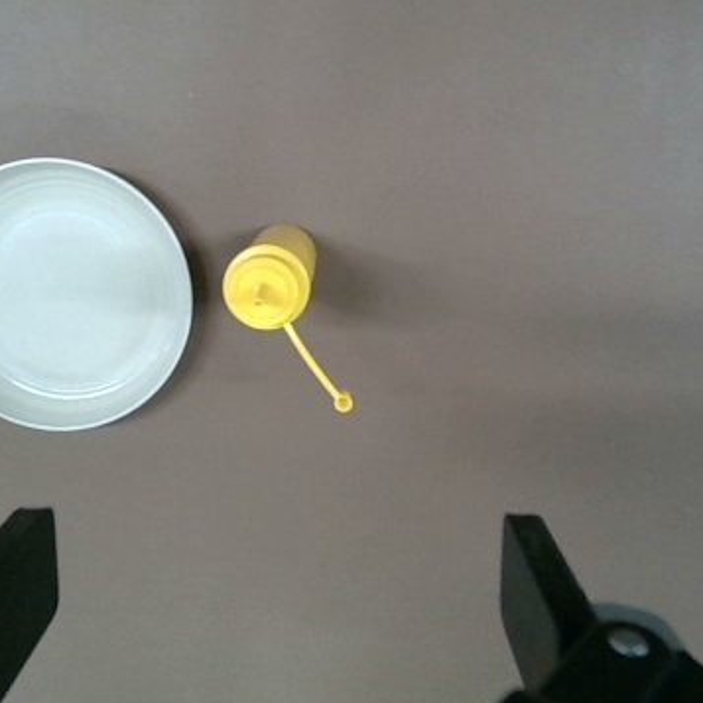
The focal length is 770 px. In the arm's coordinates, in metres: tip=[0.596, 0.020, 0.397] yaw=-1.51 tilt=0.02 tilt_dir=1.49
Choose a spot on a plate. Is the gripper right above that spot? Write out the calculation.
Plate: pixel (52, 278)
Spot straight below the gripper: (328, 273)
Gap right in the image: about -0.201 m
Gap up in the image: about 0.000 m
Image right, in the arm's axes = (cos(yaw), sin(yaw)) = (cos(-1.51), sin(-1.51)) = (0.061, -0.998)
Image up, in the arm's axes = (-sin(yaw), cos(yaw)) = (0.998, 0.061)
Move = gap right * image right + gap up * image up = -0.201 * (0.061, -0.998) + 0.000 * (0.998, 0.061) = (-0.012, 0.201) m
Goal = tip + move = (0.596, 0.020) + (-0.012, 0.201) = (0.584, 0.221) m
Length of the move = sqrt((-0.012)^2 + 0.201^2) = 0.201 m
Lined up (within 0.02 m)? 0.201 >= 0.02, so no
